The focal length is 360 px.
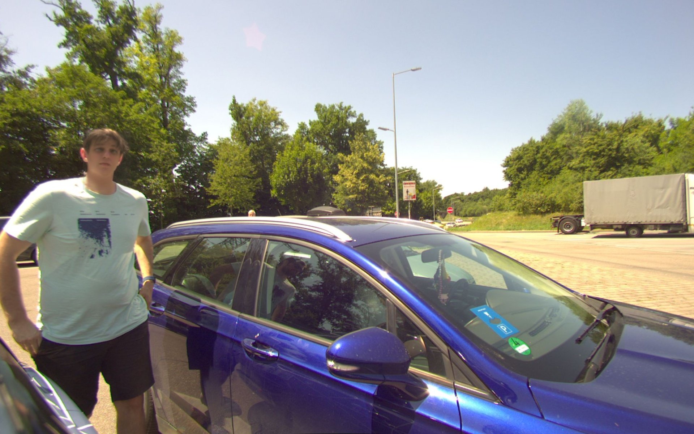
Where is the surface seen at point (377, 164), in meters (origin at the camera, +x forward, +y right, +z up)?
(24.24, 2.44, 3.33)

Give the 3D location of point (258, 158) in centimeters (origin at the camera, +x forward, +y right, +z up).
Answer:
(4641, -1067, 720)

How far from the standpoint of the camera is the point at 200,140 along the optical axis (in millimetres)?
42726

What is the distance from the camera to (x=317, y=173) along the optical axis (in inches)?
1376

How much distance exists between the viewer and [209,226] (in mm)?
2343

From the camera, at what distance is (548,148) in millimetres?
46628

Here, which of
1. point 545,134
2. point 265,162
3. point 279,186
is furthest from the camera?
point 545,134

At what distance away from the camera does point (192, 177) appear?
37.7 m

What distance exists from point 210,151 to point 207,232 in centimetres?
4284

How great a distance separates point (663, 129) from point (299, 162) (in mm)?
40127

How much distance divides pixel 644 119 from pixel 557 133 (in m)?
9.01

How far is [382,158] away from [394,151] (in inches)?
130

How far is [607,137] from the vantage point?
34.7m

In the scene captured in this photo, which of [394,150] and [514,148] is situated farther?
[514,148]

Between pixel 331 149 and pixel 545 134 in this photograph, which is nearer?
pixel 545 134

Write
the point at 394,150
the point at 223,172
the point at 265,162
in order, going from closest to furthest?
1. the point at 394,150
2. the point at 223,172
3. the point at 265,162

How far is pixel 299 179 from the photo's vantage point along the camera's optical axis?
3509 cm

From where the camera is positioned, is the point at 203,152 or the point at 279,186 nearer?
the point at 279,186

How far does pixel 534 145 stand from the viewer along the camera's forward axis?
154 ft

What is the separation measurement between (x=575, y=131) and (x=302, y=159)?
3273 cm

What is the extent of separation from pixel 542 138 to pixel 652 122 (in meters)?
11.6

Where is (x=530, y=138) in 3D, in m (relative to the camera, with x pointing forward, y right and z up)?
(48.01, 25.19, 10.01)

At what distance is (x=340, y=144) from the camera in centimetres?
7175
